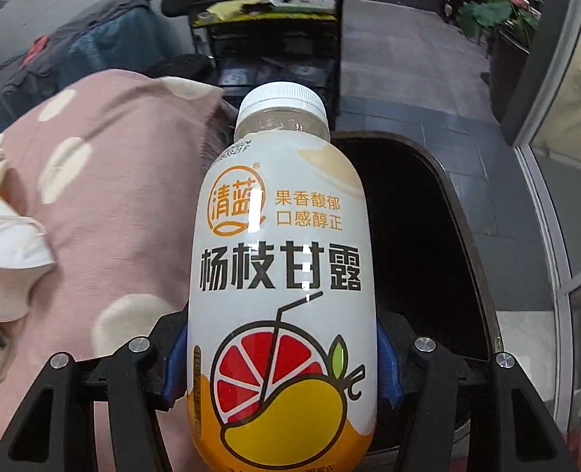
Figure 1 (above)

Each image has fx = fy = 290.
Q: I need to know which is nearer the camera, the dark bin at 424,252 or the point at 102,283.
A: point at 102,283
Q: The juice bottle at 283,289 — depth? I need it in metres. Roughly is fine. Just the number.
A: 0.08
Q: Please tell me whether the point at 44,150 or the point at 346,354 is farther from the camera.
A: point at 44,150
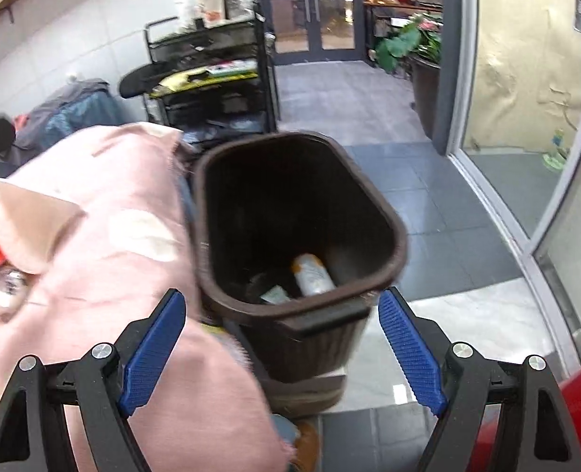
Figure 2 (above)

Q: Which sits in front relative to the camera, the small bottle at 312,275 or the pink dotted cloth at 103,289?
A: pink dotted cloth
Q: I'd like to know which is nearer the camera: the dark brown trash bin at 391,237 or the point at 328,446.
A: dark brown trash bin at 391,237
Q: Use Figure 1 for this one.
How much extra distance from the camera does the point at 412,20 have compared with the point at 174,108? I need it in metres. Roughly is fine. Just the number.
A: 2.15
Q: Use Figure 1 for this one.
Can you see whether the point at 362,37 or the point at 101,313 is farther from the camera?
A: point at 362,37
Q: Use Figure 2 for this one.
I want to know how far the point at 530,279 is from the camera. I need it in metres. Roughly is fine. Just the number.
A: 0.83
